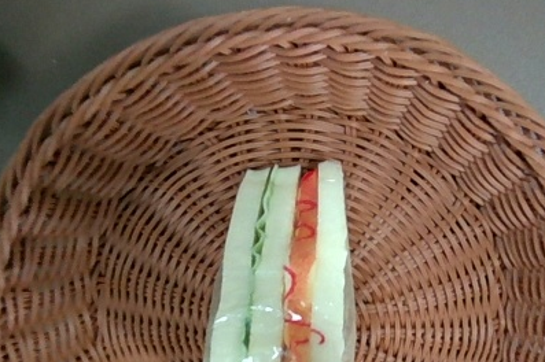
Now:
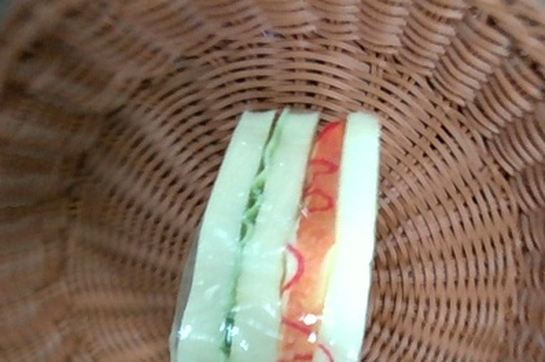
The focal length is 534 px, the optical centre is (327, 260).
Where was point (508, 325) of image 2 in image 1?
[499, 336]
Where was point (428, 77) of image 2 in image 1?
[396, 130]
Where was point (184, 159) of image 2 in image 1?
[193, 229]
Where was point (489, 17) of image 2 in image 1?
[439, 82]
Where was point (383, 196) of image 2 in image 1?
[370, 239]
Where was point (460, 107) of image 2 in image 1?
[428, 152]
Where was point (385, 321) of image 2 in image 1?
[387, 347]
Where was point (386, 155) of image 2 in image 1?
[368, 203]
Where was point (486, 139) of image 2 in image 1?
[455, 176]
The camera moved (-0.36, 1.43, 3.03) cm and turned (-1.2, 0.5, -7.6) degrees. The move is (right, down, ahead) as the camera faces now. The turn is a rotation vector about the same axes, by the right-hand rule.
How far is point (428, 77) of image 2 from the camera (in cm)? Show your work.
In image 1: (396, 130)
Lens distortion: small
With the camera's turn undone = (396, 130) rotated by (1.2, -0.5, 7.6) degrees = (409, 128)
Disparity in y = 128 - 77 = 51 px
Pixels from centre = 128 - 260 = -132 px
Depth = (focal length * move down - pixels from centre * move ahead) / disparity = (534 * 1.43 - (-132) * 3.03) / 51 = (763.62 - (-399.96)) / 51 = 1163.58 / 51 = 22.8 cm
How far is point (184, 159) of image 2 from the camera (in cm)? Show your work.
In image 1: (193, 229)
Lens distortion: small
With the camera's turn undone = (193, 229) rotated by (1.2, -0.5, 7.6) degrees = (194, 200)
Disparity in y = 200 - 159 = 41 px
Pixels from centre = 200 - 260 = -60 px
Depth = (focal length * move down - pixels from centre * move ahead) / disparity = (534 * 1.43 - (-60) * 3.03) / 41 = (763.62 - (-181.8)) / 41 = 945.42 / 41 = 23.1 cm
